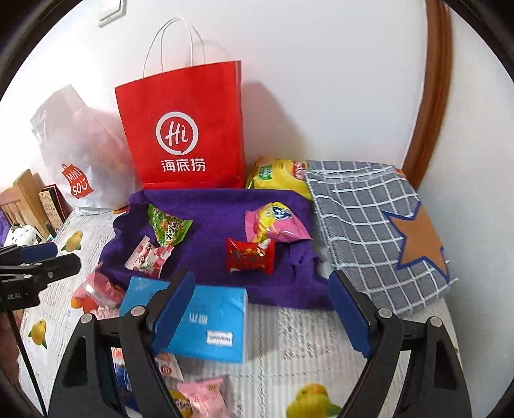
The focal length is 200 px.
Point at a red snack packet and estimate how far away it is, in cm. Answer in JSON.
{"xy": [243, 256], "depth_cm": 26.6}
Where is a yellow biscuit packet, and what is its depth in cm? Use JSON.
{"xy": [281, 174], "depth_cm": 39.9}
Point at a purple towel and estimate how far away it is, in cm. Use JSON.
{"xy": [217, 211], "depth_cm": 37.6}
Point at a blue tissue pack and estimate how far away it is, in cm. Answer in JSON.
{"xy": [211, 330], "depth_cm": 17.3}
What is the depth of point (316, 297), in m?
0.24
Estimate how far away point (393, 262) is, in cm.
27.3
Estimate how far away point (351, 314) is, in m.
0.07
